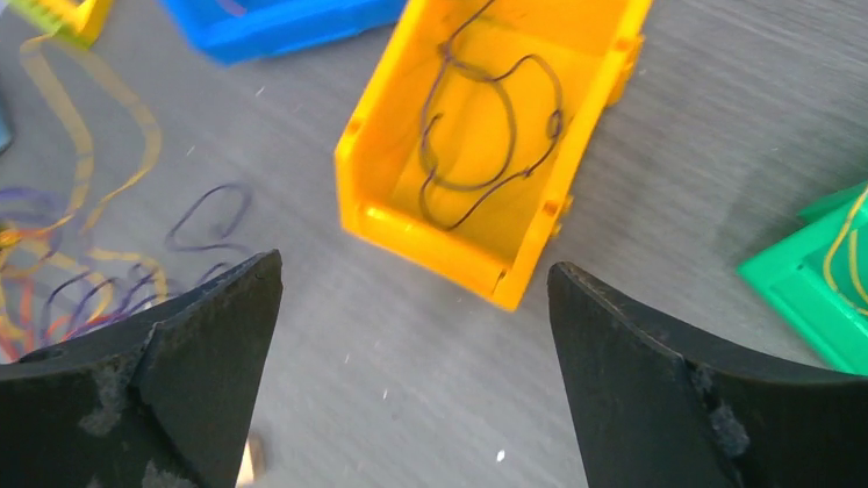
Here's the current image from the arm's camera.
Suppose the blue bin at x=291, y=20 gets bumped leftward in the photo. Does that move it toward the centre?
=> No.
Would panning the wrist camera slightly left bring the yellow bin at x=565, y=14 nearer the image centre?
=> No.
